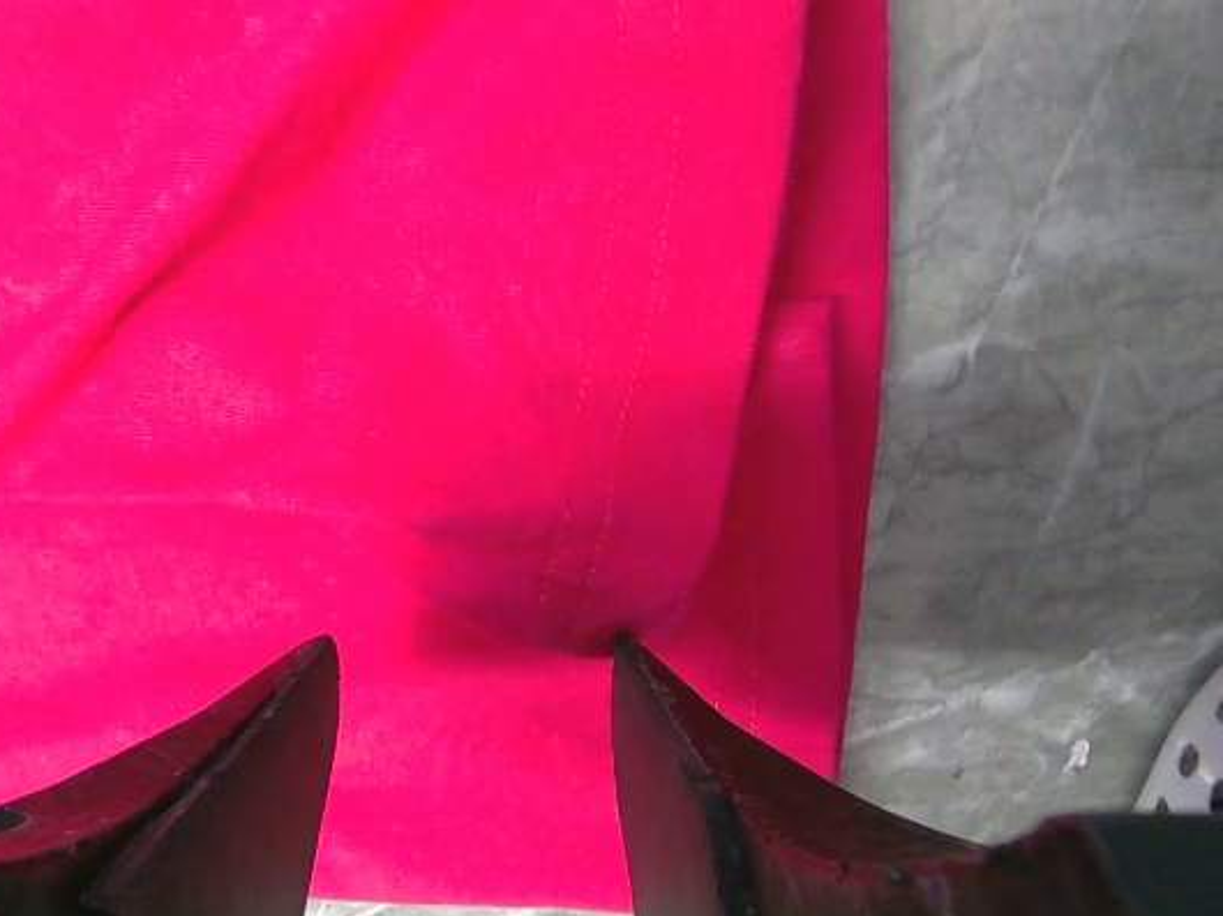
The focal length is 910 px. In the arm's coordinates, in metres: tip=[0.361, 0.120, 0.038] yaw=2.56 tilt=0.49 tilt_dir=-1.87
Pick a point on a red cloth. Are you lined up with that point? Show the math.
Red cloth: at (434, 333)
Spot straight below the gripper: (492, 604)
Gap right in the image ≈ -0.009 m
Gap up in the image ≈ 0.049 m
Image right, in the arm's axes = (cos(yaw), sin(yaw)) = (cos(2.56), sin(2.56)) = (-0.836, 0.549)
Image up, in the arm's axes = (-sin(yaw), cos(yaw)) = (-0.549, -0.836)
Move = gap right * image right + gap up * image up = -0.009 * (-0.836, 0.549) + 0.049 * (-0.549, -0.836) = (-0.019, -0.046) m
Goal = tip + move = (0.361, 0.120) + (-0.019, -0.046) = (0.342, 0.074) m
Length of the move = sqrt((-0.019)^2 + (-0.046)^2) = 0.050 m
Lined up (within 0.02 m)? 0.050 >= 0.02, so no
